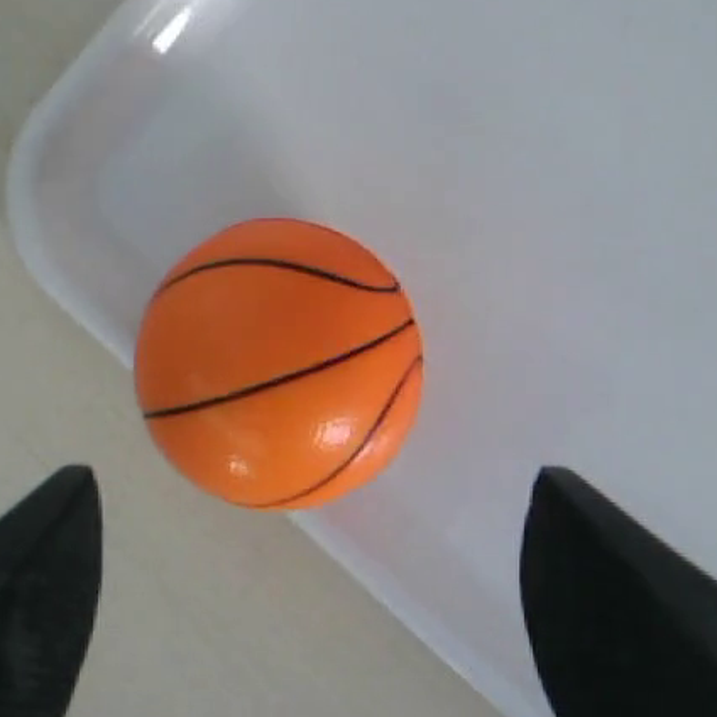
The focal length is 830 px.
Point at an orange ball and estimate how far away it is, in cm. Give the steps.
Location: (279, 347)
Edges: (279, 218), (279, 508)
Apparent size = 508 - 218 = 290 px
True size ≈ 5.4 cm
Distance = focal length × true size / apparent size = 830 × 5.4 / 290 = 15.5 cm
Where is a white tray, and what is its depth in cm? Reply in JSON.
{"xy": [596, 141], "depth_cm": 19.2}
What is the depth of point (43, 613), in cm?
9.3
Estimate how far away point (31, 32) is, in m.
0.205
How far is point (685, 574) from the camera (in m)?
0.089
